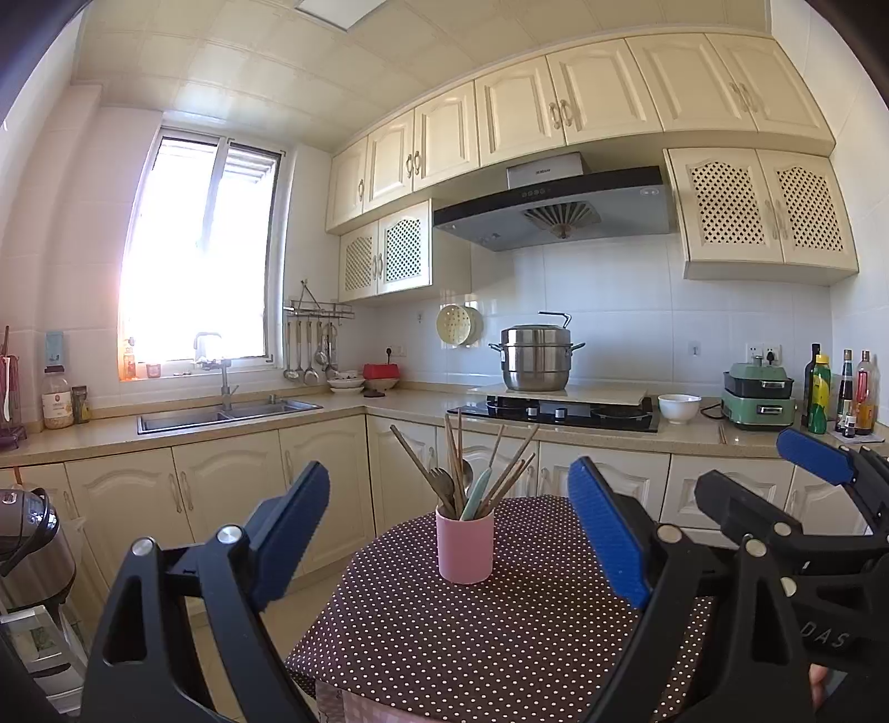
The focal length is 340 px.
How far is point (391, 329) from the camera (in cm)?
214.9
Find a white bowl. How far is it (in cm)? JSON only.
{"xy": [679, 407], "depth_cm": 87.4}
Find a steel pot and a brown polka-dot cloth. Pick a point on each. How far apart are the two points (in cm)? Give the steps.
Steel pot: pixel (536, 356), depth: about 121.0 cm
Brown polka-dot cloth: pixel (500, 639), depth: about 29.7 cm
Offset in the image plane: about 44.2 cm
Depth offset = 121.0 - 29.7 = 91.3 cm
Total distance = sqrt(offset in the image plane^2 + depth offset^2) = sqrt(44.2^2 + 91.3^2) = 101.4 cm
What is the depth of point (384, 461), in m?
1.439
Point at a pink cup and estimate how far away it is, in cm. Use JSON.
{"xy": [465, 545], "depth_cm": 41.2}
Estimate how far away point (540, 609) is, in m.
0.345
